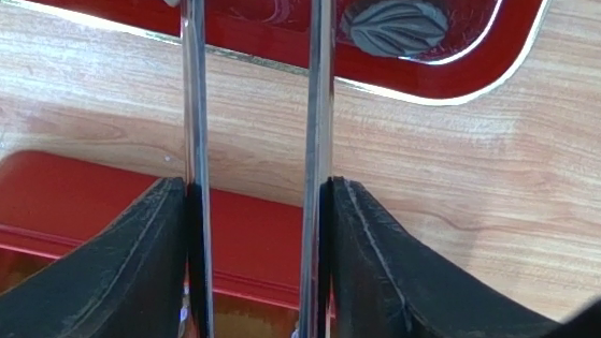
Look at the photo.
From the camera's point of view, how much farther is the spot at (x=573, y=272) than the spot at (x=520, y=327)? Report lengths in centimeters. 22.8 cm
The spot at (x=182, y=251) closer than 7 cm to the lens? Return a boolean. false
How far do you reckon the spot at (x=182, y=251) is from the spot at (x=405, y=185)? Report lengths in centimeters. 15.4 cm
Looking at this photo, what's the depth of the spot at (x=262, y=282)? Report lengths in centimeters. 24.1 cm
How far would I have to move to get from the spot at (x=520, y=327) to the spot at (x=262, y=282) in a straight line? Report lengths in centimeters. 17.5 cm
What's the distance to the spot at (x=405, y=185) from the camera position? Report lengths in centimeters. 28.1 cm
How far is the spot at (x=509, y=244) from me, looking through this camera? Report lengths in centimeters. 29.4 cm
